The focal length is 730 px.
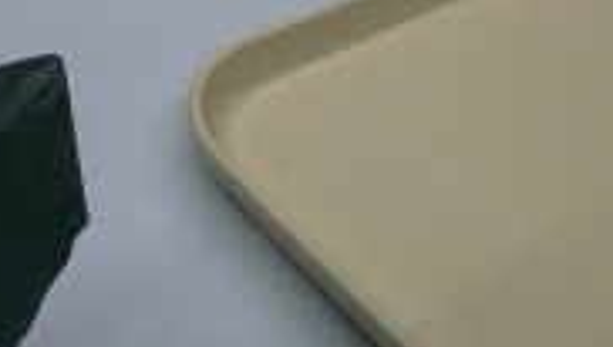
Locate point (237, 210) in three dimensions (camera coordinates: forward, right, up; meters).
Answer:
(0.171, -0.016, -0.008)

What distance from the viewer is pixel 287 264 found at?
160 mm

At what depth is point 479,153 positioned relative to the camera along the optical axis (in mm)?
184

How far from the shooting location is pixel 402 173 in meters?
0.177

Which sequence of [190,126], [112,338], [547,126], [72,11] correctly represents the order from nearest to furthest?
[112,338], [190,126], [547,126], [72,11]

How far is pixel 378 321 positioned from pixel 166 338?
1.64 inches

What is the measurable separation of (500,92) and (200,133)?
3.43 inches

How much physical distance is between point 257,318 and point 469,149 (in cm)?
7.1

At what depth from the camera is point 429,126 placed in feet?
0.627

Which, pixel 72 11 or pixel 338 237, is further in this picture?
pixel 72 11

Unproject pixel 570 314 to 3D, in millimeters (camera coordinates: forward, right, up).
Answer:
(150, 55, -29)

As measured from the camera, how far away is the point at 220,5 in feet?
0.771

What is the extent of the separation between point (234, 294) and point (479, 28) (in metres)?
0.123

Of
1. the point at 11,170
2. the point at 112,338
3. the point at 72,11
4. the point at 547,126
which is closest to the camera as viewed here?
the point at 11,170

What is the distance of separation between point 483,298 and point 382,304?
21 millimetres

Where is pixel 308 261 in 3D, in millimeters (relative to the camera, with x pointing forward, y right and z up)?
(149, 1, -17)

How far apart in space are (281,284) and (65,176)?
0.242ft

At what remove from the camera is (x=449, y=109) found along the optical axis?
0.196 meters

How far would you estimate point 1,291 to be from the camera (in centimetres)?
7.9

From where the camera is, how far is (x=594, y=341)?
0.476ft

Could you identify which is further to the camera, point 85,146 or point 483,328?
point 85,146

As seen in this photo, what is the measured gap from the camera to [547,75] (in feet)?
0.687

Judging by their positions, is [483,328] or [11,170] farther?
[483,328]
